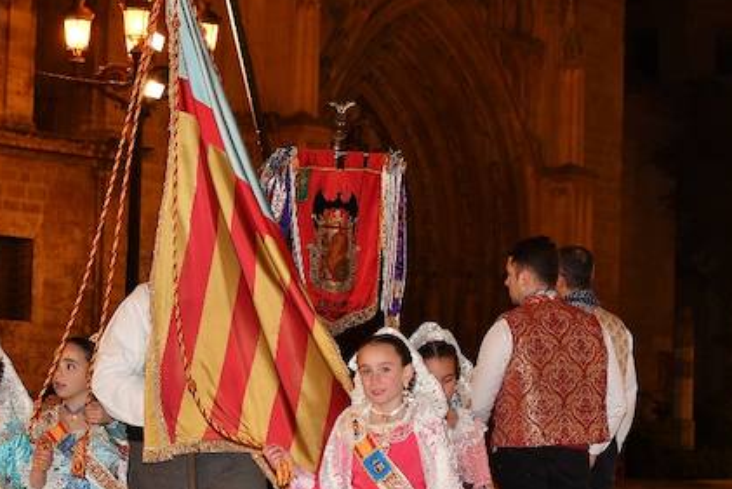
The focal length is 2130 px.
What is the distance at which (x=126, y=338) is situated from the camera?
824cm

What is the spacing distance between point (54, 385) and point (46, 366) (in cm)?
2069

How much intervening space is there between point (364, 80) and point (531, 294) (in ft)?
84.9

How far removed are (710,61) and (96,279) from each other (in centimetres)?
3017

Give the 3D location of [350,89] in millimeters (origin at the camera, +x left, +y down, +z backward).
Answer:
(259, -2525, -34945)

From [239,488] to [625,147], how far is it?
44.7 m

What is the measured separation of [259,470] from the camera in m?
8.05

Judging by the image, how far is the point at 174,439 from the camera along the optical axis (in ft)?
26.0

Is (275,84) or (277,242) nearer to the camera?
(277,242)

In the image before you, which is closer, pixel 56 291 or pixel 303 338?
pixel 303 338

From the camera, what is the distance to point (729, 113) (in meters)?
50.9

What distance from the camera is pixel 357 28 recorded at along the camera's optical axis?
111 ft

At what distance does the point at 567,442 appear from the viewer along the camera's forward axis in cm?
1000

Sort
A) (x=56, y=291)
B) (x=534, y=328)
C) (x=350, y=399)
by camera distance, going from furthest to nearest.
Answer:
(x=56, y=291), (x=534, y=328), (x=350, y=399)

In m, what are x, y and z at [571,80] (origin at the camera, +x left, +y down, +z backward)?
(-3.60, -2.87, -37.90)

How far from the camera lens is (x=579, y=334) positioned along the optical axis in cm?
1004

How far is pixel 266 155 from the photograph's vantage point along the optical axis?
1627 centimetres

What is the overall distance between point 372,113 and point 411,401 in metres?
29.0

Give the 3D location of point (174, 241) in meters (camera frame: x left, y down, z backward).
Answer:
(0.74, -0.01, -8.21)

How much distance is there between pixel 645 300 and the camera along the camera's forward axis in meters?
50.7

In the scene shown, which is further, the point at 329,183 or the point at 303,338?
the point at 329,183

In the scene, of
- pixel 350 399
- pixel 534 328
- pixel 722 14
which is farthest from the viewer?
pixel 722 14

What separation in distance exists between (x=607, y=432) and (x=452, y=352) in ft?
3.85
